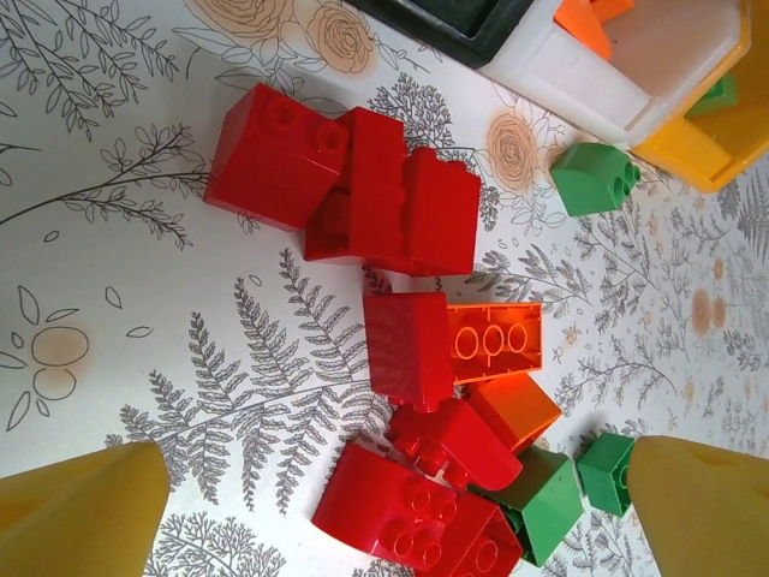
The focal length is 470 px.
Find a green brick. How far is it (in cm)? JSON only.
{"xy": [604, 463], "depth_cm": 25.9}
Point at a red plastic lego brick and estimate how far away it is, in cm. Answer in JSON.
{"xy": [281, 153], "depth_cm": 13.6}
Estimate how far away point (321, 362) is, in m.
0.174
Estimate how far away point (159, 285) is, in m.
0.141
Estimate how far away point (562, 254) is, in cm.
26.8
